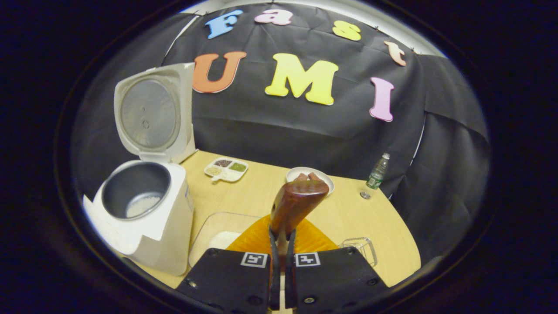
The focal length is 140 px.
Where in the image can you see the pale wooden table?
(348,218)

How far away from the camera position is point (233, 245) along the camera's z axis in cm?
8.2

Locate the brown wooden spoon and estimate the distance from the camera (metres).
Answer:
(296, 203), 0.082 metres

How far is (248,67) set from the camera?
549 millimetres

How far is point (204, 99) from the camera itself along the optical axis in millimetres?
591

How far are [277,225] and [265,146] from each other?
2.062ft

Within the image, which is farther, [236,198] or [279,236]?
[236,198]

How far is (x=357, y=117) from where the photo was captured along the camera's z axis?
64.6 centimetres

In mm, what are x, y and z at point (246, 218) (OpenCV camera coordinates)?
(-91, 181, 344)

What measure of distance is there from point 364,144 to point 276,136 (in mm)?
503

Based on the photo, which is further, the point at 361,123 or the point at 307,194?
the point at 361,123

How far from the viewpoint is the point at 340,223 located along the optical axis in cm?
36.4

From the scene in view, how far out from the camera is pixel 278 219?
9.4 cm

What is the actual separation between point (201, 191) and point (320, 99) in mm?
694

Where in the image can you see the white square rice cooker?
(148, 226)

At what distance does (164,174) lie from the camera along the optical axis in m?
0.223

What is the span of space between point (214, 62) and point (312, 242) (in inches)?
33.78

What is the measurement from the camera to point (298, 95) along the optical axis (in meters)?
0.625

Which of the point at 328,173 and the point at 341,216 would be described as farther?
the point at 328,173

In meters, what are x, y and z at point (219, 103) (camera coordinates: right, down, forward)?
(-0.306, -0.320, 0.612)
